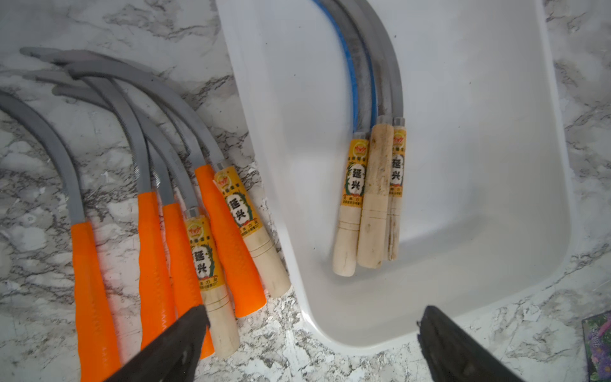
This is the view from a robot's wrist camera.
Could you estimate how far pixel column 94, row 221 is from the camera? About 21.0 cm
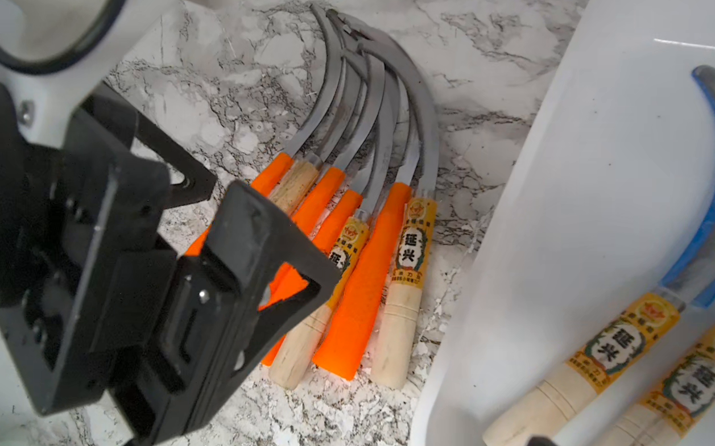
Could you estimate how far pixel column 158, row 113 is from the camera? About 39.9 cm
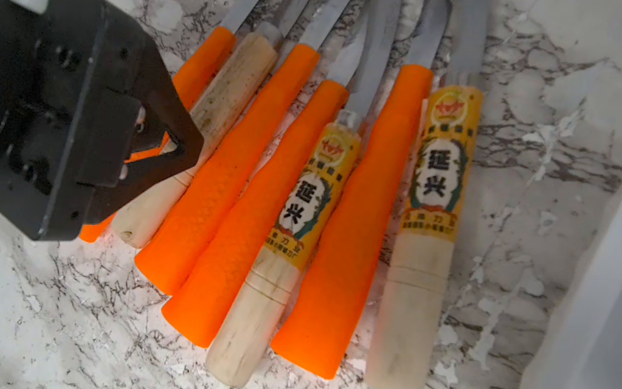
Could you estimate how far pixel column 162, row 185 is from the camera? About 21.5 cm
